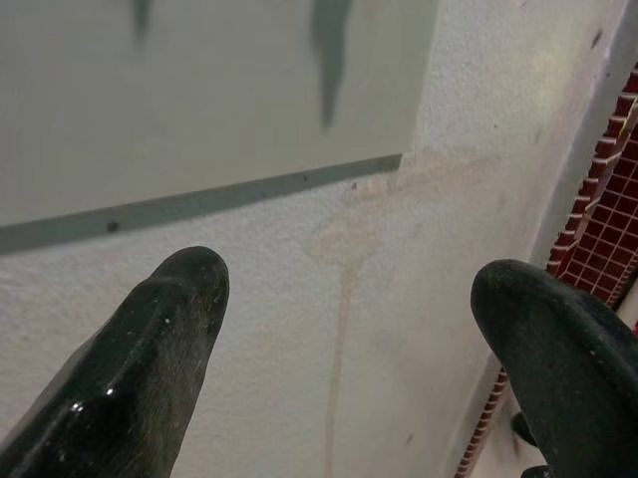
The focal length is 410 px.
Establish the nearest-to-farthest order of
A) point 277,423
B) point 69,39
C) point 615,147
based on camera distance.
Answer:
point 69,39
point 277,423
point 615,147

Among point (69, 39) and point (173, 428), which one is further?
point (69, 39)

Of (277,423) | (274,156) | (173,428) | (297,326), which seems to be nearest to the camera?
(173,428)

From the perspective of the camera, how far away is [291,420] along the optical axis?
0.935 ft

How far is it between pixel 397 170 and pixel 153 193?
0.14 meters

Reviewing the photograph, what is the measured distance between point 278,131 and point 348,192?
6.1cm

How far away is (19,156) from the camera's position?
0.11m

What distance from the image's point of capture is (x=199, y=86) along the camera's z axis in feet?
0.44

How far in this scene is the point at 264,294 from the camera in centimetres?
20.8

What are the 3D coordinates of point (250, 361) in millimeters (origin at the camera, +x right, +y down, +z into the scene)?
(-39, 70, 225)

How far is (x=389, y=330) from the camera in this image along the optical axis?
32.2cm

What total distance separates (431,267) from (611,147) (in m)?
0.25

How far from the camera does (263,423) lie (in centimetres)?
26.3

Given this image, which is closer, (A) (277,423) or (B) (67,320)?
(B) (67,320)

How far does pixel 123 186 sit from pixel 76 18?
0.05 metres

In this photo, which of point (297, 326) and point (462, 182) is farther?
point (462, 182)

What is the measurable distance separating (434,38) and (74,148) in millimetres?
167

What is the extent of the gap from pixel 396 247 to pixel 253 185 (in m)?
0.13

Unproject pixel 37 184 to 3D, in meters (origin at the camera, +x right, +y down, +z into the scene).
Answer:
(-0.083, -0.015, 0.118)

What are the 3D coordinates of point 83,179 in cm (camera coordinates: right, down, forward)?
(-7.4, -1.7, 12.6)

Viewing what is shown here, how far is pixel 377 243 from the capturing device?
25.5 centimetres

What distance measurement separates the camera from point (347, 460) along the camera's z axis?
0.39 m

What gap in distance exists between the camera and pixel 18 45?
0.10 m
